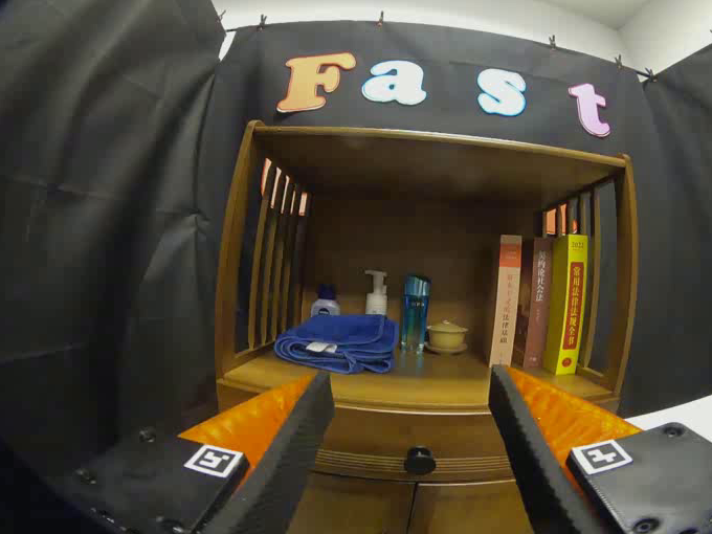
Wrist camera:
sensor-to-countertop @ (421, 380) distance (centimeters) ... 52
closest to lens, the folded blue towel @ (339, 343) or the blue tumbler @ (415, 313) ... folded blue towel
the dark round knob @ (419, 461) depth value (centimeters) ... 35
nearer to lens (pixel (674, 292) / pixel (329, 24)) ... pixel (674, 292)
